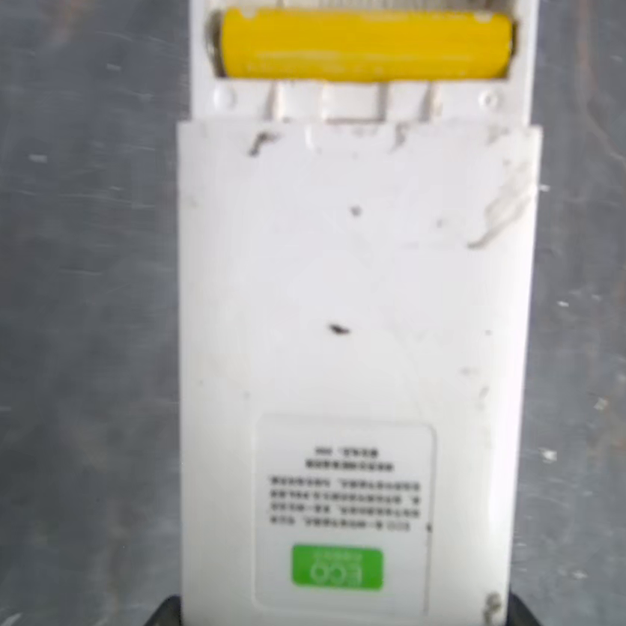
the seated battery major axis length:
4.4 centimetres
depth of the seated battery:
7.4 centimetres
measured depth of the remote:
7.6 centimetres
